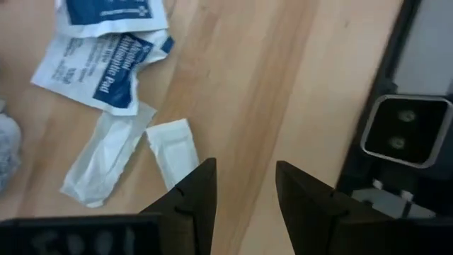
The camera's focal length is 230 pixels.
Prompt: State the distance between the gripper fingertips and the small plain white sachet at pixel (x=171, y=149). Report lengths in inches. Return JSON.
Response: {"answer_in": 1.8}

